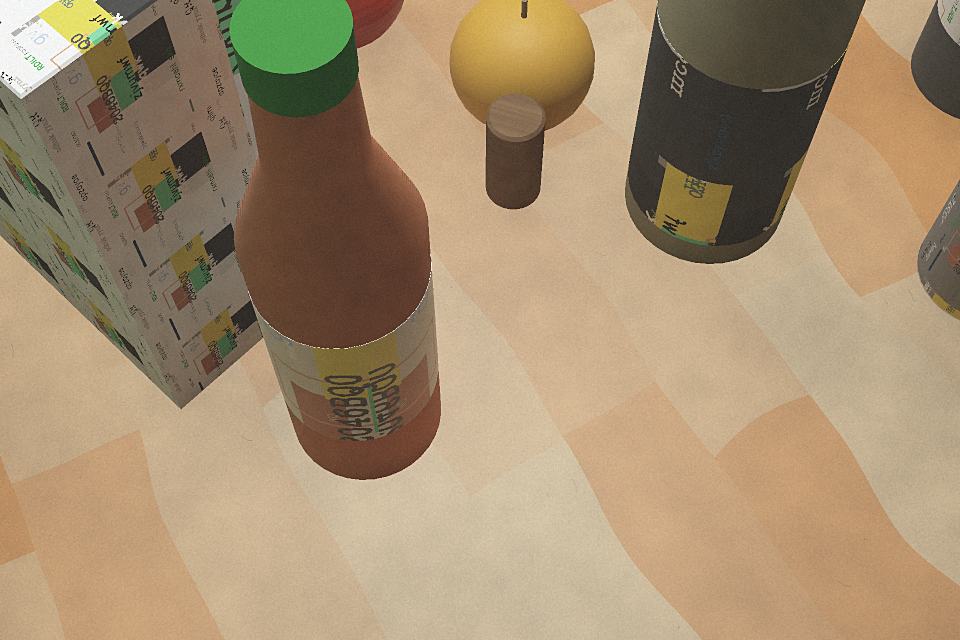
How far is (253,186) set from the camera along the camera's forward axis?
1.191 feet

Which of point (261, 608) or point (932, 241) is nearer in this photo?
point (261, 608)

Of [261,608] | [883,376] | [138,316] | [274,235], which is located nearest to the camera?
[274,235]

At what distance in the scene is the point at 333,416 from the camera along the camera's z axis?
0.445 metres

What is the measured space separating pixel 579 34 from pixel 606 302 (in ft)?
0.376

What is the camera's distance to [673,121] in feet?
1.559

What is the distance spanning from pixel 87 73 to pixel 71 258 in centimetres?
12.1

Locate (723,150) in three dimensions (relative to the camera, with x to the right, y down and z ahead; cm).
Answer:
(9.1, -6.3, 47.3)

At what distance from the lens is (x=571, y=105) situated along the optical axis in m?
0.548

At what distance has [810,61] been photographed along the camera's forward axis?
430 millimetres

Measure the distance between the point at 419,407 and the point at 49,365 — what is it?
6.54 inches

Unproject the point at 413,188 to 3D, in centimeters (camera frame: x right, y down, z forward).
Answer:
(-2.0, -4.0, 38.8)

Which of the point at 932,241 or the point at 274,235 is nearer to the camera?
the point at 274,235

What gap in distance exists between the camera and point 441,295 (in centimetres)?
53.7

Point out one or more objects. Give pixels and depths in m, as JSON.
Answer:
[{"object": "cylinder", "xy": [514, 150], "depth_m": 0.517}]

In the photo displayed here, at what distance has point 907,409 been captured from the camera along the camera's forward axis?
1.682 feet

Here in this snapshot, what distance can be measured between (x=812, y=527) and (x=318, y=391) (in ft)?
0.659

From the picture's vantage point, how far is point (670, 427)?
509 mm
